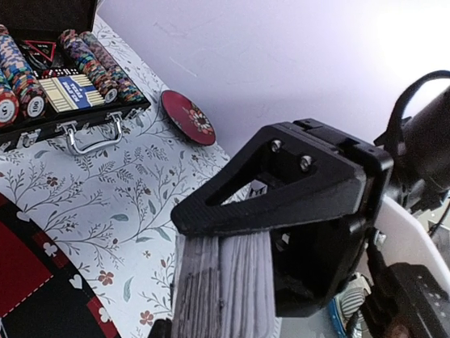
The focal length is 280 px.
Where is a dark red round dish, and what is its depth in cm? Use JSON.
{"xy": [185, 113], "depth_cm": 60.9}
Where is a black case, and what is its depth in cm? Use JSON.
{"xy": [31, 19], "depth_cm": 33.3}
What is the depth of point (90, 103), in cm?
35.7
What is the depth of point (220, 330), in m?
0.08
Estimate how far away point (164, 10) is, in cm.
61.7
